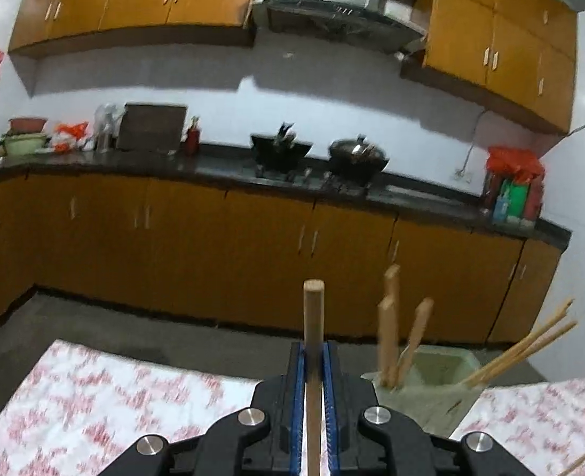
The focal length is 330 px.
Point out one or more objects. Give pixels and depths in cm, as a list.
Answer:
- table (75, 414): 29.5 cm

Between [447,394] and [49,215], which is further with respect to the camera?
[49,215]

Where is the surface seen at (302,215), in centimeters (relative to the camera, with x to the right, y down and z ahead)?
(4.2, -9.6, 140.6)

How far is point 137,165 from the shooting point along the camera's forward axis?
136.5 centimetres

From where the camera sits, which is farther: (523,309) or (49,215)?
(523,309)

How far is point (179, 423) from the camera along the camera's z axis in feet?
1.089

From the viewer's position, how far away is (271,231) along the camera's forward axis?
142.3 cm

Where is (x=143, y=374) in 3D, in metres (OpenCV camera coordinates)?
(-0.211, 0.184, 0.396)

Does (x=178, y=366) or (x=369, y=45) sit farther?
(x=369, y=45)

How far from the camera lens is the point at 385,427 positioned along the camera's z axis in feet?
0.219

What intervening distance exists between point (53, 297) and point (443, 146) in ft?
8.240

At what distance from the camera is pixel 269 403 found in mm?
82

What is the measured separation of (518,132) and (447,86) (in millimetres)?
721

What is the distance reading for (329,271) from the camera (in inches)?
58.57

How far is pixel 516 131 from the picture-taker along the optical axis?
1.837 meters

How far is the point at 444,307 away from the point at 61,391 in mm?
1676

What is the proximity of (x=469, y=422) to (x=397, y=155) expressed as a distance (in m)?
1.731

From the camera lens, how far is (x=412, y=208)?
1.408m
